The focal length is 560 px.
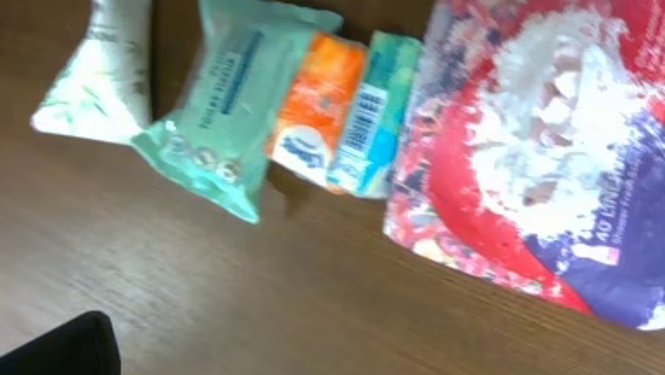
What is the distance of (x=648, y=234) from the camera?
0.194 m

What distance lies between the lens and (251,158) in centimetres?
31.0

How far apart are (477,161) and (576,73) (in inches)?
1.99

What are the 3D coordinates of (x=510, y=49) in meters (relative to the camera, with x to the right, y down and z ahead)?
(0.070, -0.054, 0.211)

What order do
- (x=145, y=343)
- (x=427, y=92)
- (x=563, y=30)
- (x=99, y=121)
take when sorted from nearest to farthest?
(x=563, y=30) → (x=427, y=92) → (x=99, y=121) → (x=145, y=343)

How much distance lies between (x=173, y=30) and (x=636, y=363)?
33.5 centimetres

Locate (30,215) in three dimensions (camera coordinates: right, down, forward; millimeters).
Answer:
(-227, 20, 453)

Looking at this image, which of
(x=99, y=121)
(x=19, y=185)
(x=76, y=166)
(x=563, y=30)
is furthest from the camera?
(x=19, y=185)

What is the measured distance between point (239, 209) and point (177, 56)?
0.123 m

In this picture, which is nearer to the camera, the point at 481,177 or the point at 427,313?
the point at 481,177

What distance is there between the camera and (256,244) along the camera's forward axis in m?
0.348

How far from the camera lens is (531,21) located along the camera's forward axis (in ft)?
0.681

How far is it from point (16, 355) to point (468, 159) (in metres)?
0.173

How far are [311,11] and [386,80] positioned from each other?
0.306 ft

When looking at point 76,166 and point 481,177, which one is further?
point 76,166

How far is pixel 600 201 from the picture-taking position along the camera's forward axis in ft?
0.650

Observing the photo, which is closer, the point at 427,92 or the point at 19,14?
the point at 427,92

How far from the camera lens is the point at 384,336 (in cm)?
30.7

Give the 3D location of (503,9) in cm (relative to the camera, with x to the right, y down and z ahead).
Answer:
(6.9, -7.2, 21.5)

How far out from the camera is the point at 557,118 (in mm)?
202

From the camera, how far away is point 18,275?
459 mm

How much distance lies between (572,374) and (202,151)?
0.705 ft

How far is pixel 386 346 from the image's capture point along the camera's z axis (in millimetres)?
306
